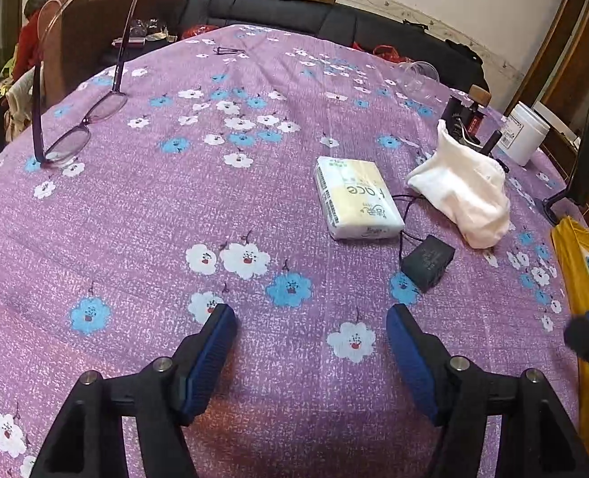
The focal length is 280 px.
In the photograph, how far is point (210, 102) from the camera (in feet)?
0.802

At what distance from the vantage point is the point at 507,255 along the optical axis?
20.6 cm

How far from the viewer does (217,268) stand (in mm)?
141

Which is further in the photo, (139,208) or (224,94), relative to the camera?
(224,94)

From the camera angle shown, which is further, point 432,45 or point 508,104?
point 508,104

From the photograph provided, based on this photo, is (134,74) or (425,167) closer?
(425,167)

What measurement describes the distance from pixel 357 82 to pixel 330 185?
1.029 feet

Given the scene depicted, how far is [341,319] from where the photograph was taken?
13.8 centimetres

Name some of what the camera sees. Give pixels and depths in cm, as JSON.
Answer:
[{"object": "small black box", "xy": [429, 261], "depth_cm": 15.5}, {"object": "flowered worktop", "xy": [142, 220], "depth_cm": 14.7}]

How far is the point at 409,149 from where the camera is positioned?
261 mm

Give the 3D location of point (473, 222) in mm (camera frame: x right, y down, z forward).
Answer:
(136, -13, 179)

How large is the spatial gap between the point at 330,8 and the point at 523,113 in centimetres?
124.6

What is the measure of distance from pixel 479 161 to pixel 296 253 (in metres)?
0.150

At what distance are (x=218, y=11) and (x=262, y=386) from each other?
1651 millimetres

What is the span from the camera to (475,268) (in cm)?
18.5

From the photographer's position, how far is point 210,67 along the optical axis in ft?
0.997

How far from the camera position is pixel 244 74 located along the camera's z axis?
300 millimetres

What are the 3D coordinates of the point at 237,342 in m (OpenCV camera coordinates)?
(-0.027, 0.048, 0.120)
